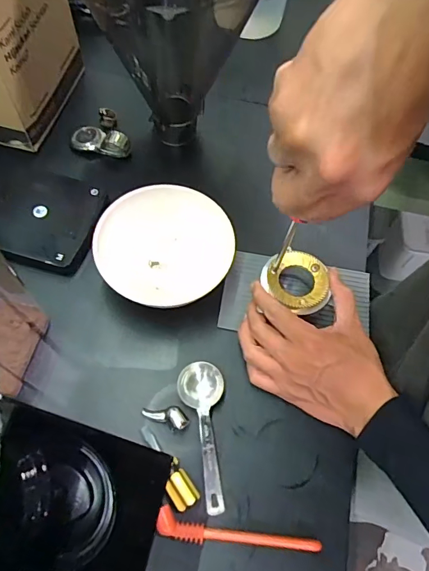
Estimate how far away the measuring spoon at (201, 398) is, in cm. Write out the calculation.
Edges: (208, 362), (209, 516)
Physical size across the view ~ 14.6 cm
Apparent size = sqrt((209 - 208)**2 + (516 - 362)**2) = 154 px
Focal length ~ 420 px
Depth = focal length * physical size / apparent size = 420 * 14.6 / 154 = 39.8 cm
